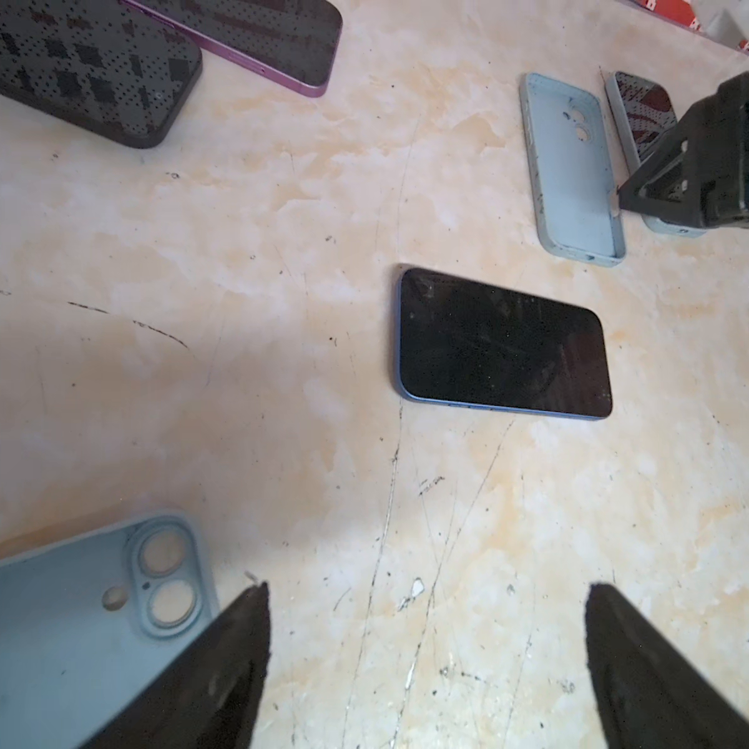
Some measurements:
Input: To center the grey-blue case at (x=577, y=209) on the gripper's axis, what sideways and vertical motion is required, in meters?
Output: 0.114 to the right, then 0.047 up
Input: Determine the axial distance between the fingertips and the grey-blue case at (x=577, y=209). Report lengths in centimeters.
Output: 26.9
